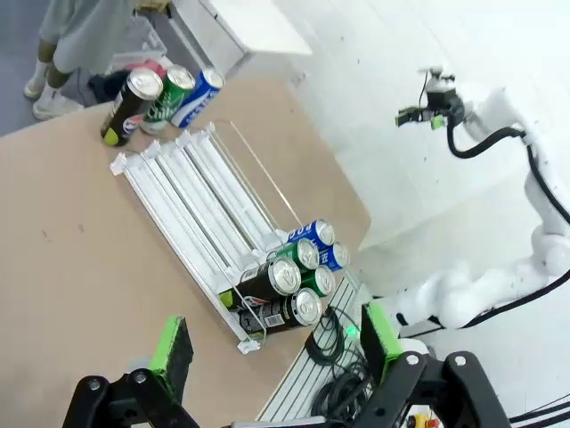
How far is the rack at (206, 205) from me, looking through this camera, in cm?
57.2

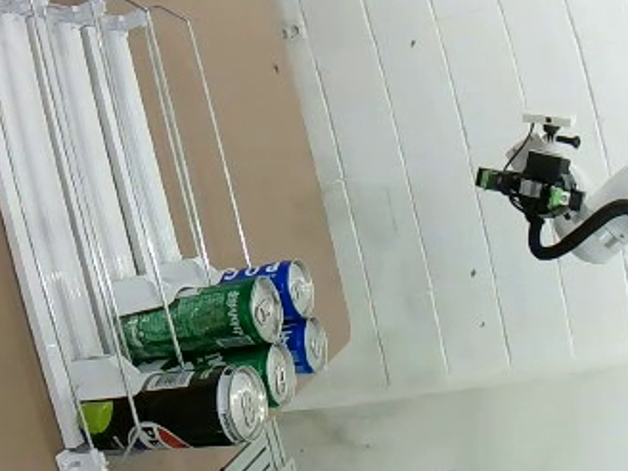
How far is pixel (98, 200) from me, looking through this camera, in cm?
57.1

